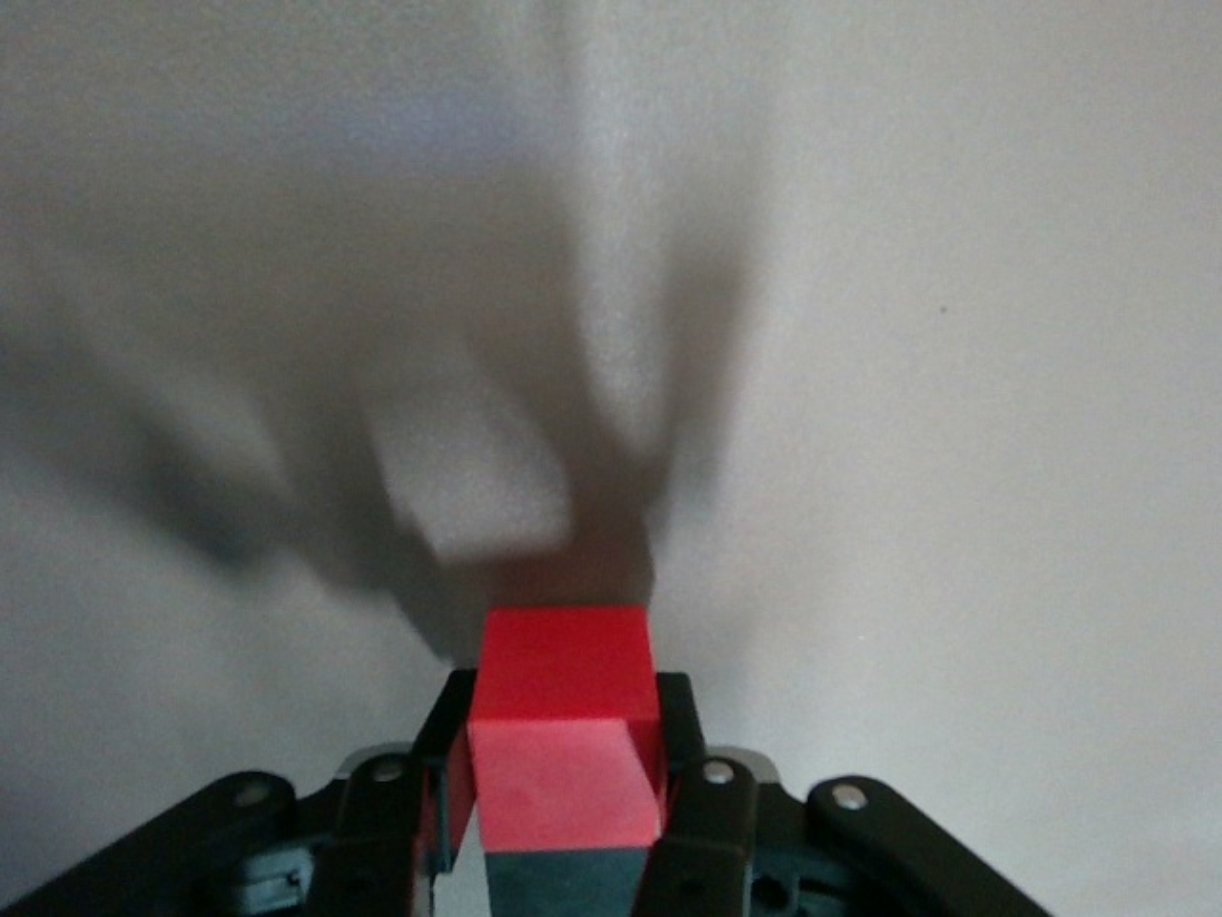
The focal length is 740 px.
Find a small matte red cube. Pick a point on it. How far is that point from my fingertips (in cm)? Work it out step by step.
Where the fingertips would meet: at (570, 746), depth ~ 16.4 cm
Small matte red cube: at (566, 717), depth ~ 13.5 cm
Ahead = object depth - fingertip depth = 13.5 - 16.4 = -2.9 cm
Right of the fingertips ~ 0.1 cm
Down from the fingertips ~ -1.7 cm
Straight-line distance = sqrt(ahead**2 + right**2 + down**2) = sqrt((-2.9)**2 + 0.1**2 + (-1.7)**2) = 3.4 cm
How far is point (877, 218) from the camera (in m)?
0.13
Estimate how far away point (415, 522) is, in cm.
14.7
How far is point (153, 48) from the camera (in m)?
0.10
